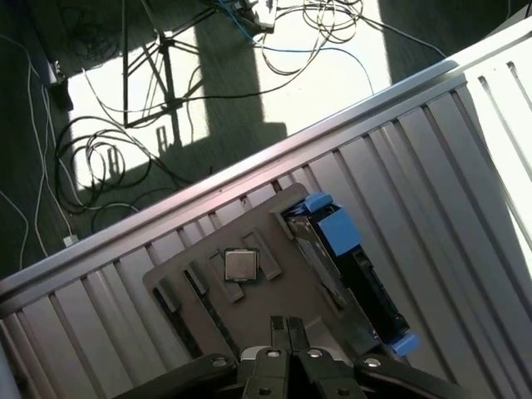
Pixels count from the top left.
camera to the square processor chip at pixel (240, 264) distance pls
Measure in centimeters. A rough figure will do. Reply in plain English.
From the lens, the square processor chip at pixel (240, 264) is about 35 cm away.
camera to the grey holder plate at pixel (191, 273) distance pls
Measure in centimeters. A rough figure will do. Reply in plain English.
From the lens, the grey holder plate at pixel (191, 273) is about 34 cm away.
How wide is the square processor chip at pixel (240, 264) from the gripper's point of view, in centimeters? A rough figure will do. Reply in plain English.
The physical width of the square processor chip at pixel (240, 264) comes out to 4 cm.
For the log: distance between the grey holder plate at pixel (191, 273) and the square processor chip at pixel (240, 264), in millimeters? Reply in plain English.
The segment joining the grey holder plate at pixel (191, 273) and the square processor chip at pixel (240, 264) has a length of 52 mm.
